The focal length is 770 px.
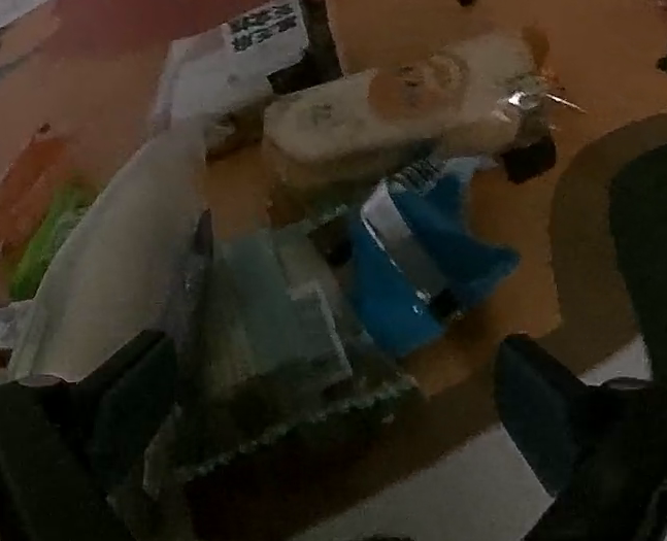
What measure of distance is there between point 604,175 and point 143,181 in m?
0.124

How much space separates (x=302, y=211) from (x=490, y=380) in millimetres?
88

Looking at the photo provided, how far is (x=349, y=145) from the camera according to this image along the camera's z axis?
0.726ft

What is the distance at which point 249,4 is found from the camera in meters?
0.368

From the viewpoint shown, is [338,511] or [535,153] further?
[535,153]

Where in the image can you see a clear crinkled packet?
(277, 358)

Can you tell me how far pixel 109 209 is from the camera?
18.2 centimetres

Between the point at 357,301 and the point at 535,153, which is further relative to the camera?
the point at 535,153

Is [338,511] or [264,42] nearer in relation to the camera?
[338,511]

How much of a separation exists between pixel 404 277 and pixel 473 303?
0.077ft

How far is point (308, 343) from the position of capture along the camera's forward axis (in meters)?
0.174

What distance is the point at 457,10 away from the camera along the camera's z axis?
0.292 m

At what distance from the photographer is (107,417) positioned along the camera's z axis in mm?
106

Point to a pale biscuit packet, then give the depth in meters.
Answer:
(411,100), 0.222 meters

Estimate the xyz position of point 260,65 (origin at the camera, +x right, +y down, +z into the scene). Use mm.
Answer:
(-25, -70, 257)

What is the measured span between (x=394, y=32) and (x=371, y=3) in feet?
0.109

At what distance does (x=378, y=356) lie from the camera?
176mm

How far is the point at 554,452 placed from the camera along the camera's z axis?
0.102 m

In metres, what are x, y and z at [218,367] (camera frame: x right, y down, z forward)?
(-0.026, 0.022, 0.175)

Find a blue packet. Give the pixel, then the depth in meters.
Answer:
[411, 275], 0.179 meters
